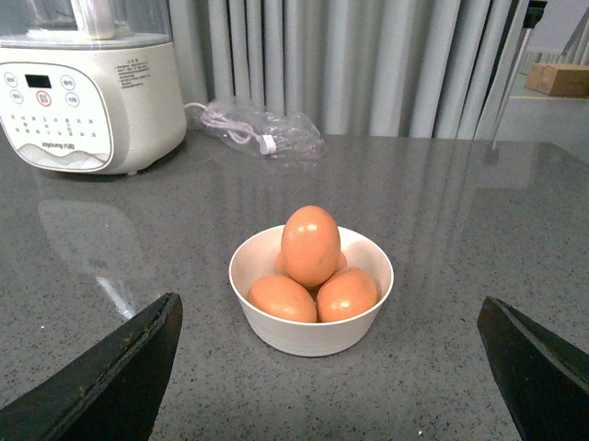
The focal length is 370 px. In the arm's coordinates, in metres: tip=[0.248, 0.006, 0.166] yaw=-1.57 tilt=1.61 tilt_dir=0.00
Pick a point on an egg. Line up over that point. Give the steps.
Egg: at (309, 243)
Where the gripper would land: below the image
Offset right in the image ≈ 0.001 m
Offset up in the image ≈ 0.137 m
Image right, in the arm's axes = (cos(yaw), sin(yaw)) = (cos(-1.57), sin(-1.57)) = (0.001, -1.000)
Image up, in the arm's axes = (-sin(yaw), cos(yaw)) = (1.000, 0.001)
Move = offset right × image right + offset up × image up = 0.001 × (0.001, -1.000) + 0.137 × (1.000, 0.001) = (0.137, -0.001) m
New position = tip + move = (0.248, 0.006) + (0.137, -0.001) = (0.385, 0.005) m
Length of the move = √(0.137² + (-0.001)²) = 0.137 m
Lined up before the move (within 0.02 m)? 0.137 ≥ 0.02, so no
